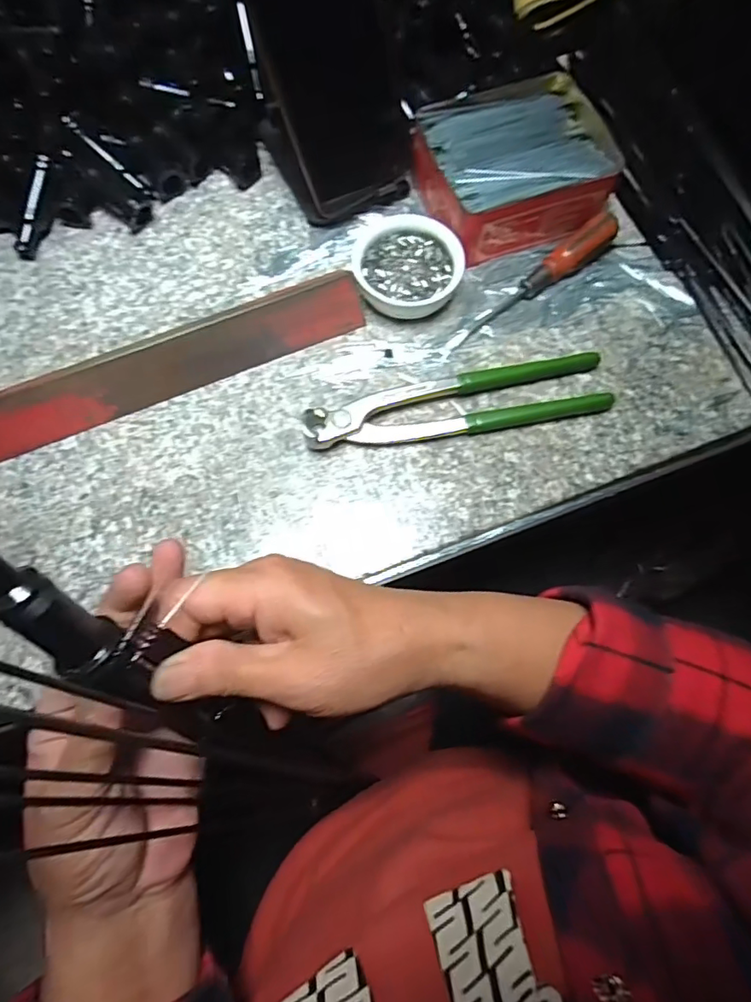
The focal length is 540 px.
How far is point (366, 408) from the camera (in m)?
0.338
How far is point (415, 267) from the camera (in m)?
0.357
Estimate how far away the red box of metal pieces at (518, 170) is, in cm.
37.9
